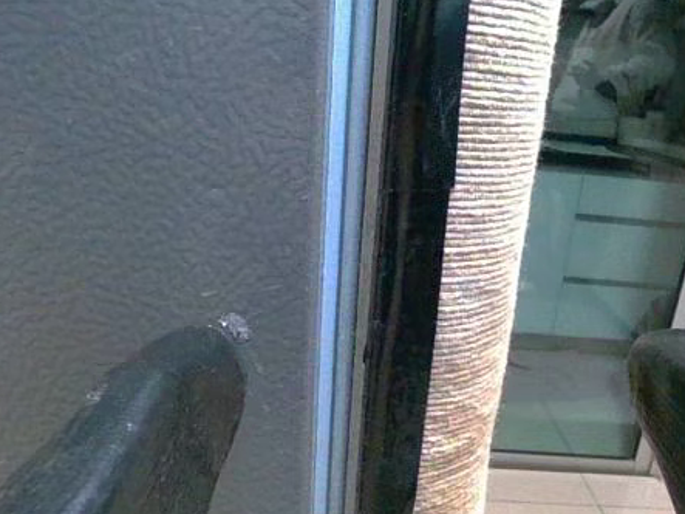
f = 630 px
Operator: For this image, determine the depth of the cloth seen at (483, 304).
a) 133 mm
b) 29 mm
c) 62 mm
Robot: a
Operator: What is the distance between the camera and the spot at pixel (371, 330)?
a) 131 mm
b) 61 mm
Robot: a
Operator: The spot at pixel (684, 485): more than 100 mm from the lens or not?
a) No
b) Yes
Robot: a
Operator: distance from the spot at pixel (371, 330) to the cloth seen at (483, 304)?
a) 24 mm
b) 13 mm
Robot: a
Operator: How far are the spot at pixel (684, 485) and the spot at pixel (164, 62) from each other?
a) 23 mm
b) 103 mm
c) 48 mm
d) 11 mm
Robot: b
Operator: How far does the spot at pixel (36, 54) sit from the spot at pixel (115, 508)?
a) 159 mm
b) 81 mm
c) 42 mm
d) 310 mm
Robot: b
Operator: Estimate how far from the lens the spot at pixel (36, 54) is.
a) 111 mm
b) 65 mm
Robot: a
